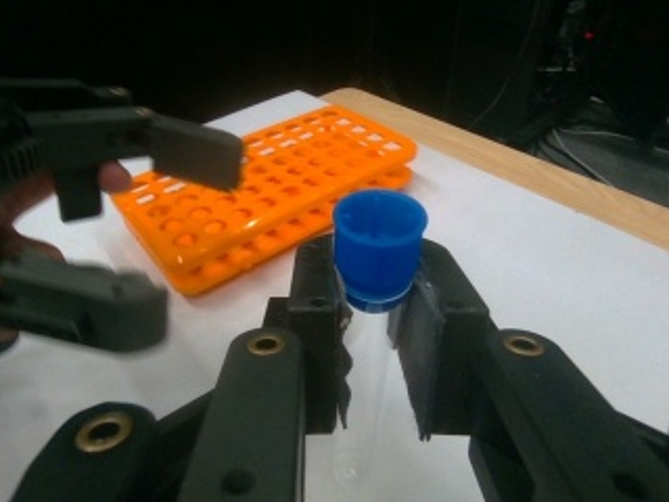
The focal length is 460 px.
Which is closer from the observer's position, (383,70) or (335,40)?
(335,40)

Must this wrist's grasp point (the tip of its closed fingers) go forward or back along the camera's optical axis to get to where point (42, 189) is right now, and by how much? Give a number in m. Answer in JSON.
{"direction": "forward", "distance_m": 0.080}

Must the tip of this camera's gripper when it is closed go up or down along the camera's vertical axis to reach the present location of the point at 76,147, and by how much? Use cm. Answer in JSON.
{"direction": "up", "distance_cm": 4.7}

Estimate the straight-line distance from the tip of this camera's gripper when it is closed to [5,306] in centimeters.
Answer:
9.1

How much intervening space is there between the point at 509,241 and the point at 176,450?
0.36 meters

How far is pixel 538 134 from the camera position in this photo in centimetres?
173.7

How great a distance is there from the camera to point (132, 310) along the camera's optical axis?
0.371ft

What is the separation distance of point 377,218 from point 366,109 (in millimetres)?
576

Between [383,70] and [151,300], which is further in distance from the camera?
[383,70]

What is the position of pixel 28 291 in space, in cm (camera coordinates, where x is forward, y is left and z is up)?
(11.1, 7.7, -1.0)

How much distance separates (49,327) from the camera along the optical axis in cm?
11.5

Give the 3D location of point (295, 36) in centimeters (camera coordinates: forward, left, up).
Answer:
(134.9, 11.6, 64.0)

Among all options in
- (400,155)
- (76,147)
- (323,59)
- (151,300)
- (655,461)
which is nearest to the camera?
(655,461)

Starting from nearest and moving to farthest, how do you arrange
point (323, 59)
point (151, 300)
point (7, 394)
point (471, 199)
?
point (151, 300), point (7, 394), point (471, 199), point (323, 59)

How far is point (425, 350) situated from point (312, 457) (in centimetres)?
19.0

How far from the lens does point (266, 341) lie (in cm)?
7.1

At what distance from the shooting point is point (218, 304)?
33.1 centimetres

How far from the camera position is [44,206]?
1.416 ft

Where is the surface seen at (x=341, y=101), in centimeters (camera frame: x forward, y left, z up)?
(64.6, -1.0, 21.2)

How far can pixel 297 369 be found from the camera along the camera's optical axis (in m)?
0.06

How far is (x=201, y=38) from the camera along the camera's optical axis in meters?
1.10

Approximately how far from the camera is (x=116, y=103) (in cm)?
19.5

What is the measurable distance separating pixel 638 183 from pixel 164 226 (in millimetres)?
1701

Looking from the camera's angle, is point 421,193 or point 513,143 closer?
point 421,193

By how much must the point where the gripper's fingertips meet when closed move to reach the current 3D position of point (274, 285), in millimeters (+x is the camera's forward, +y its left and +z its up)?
(231, 51, -20)

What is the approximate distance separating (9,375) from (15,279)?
0.23 meters

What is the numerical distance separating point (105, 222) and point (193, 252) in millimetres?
158
